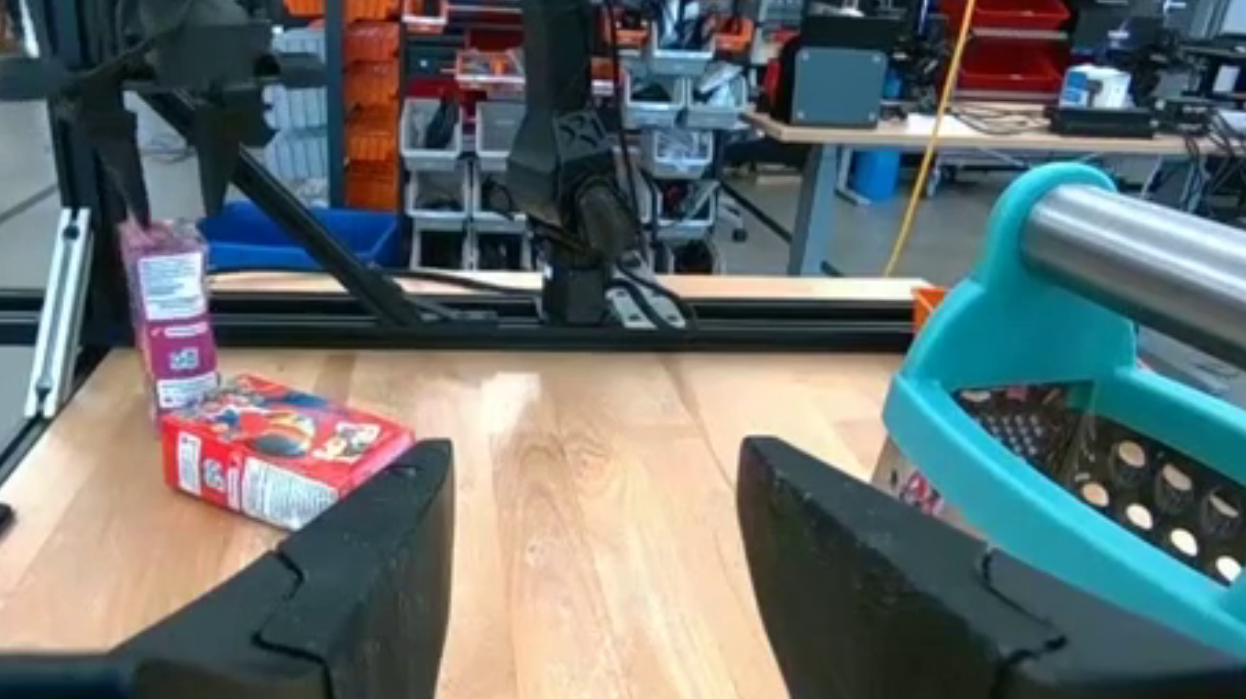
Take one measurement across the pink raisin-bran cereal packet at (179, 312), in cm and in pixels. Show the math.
True size ≈ 4.5 cm
Edges: (132, 319), (208, 309)
Size in pixels = √((208 − 132)² + (319 − 309)²) = 77 px
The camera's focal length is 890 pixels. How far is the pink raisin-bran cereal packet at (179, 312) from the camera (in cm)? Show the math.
Distance = focal length × true size / size in pixels = 890 × 4.5 / 77 = 52.0 cm
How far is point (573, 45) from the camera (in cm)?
61.6
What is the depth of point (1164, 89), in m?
2.748
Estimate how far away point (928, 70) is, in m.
2.581
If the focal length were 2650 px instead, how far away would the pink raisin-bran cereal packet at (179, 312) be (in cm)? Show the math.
Distance = focal length × true size / size in pixels = 2650 × 4.5 / 77 = 154.9 cm
